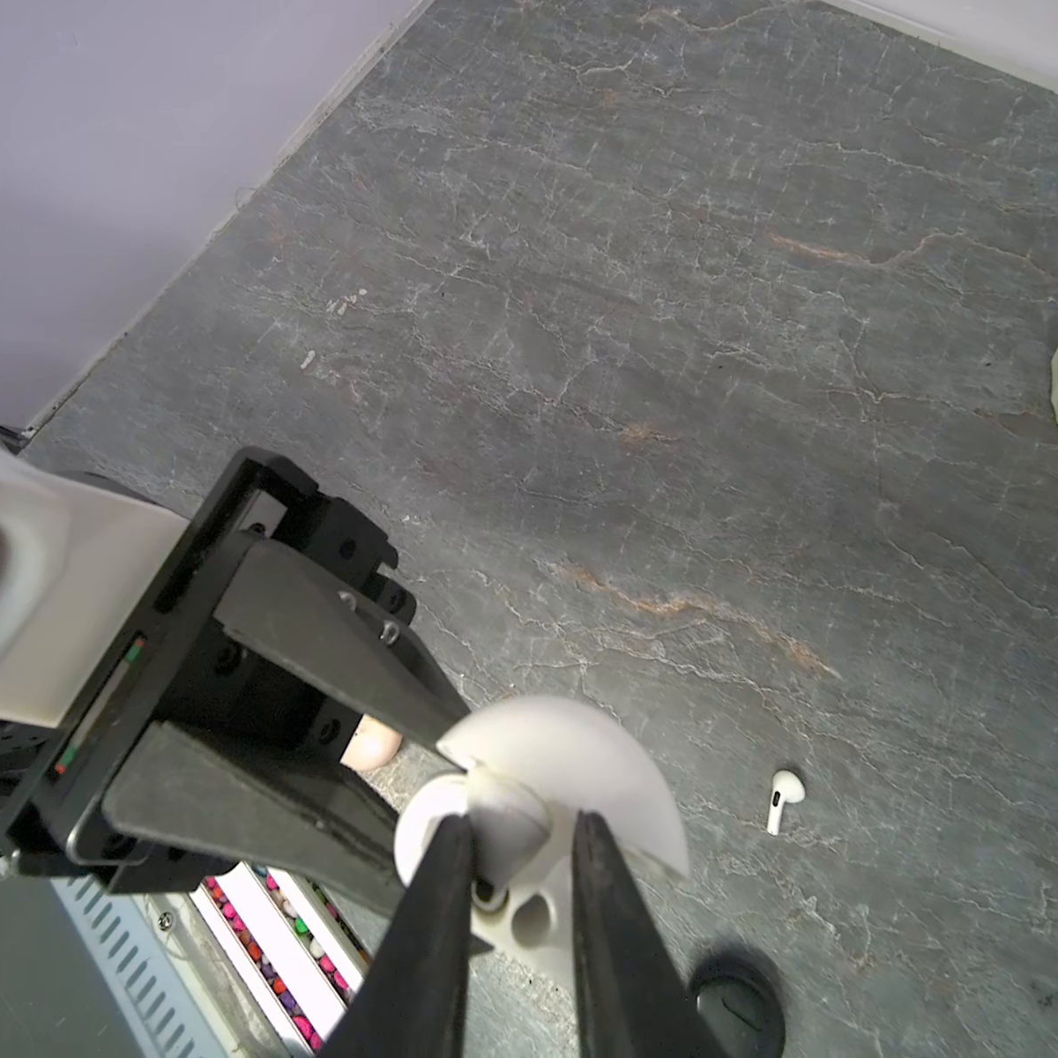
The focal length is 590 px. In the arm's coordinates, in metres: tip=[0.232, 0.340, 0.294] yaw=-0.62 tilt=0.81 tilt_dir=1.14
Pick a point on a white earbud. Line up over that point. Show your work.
White earbud: at (784, 787)
Where the gripper would land: (519, 851)
Gap right in the picture: about 0.096 m
Gap up in the picture: about -0.009 m, ignoring height (the point only appears above the landing spot because of the viewpoint)
Picture right, in the arm's axes = (cos(yaw), sin(yaw)) = (cos(-0.62), sin(-0.62)) = (0.814, -0.581)
Picture up, in the arm's axes = (-sin(yaw), cos(yaw)) = (0.581, 0.814)
Move = gap right * picture right + gap up * picture up = 0.096 * (0.814, -0.581) + (-0.009) * (0.581, 0.814) = (0.073, -0.063) m
Goal = tip + move = (0.232, 0.340) + (0.073, -0.063) = (0.305, 0.277) m
Distance to move = sqrt(0.073^2 + (-0.063)^2) = 0.096 m
Lined up before moving (within 0.02 m)? 0.096 >= 0.02, so no
